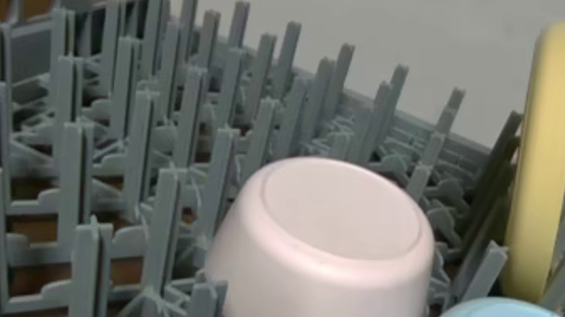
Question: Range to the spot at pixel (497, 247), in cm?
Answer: 26.9

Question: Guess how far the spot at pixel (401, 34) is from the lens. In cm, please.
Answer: 58.7

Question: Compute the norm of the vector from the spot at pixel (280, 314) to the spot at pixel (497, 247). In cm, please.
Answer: 11.8

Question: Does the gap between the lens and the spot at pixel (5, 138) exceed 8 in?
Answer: Yes.

